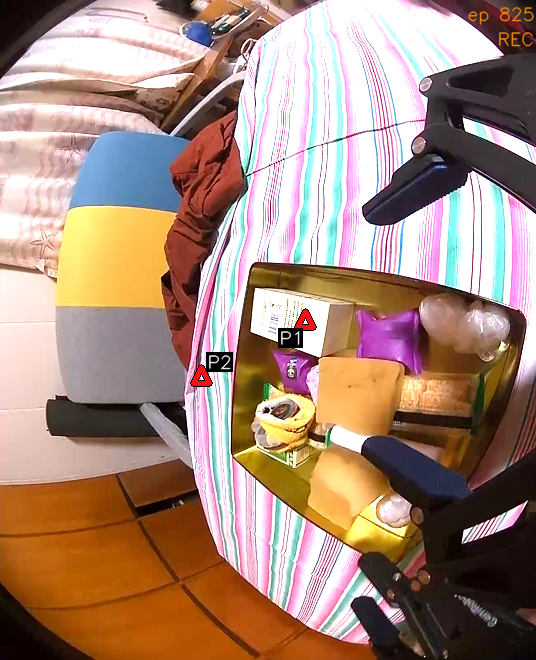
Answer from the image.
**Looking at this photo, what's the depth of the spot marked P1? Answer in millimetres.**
It's 230 millimetres away.

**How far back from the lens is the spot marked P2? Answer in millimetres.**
450 millimetres or so.

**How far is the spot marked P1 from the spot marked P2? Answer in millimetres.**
Roughly 298 millimetres.

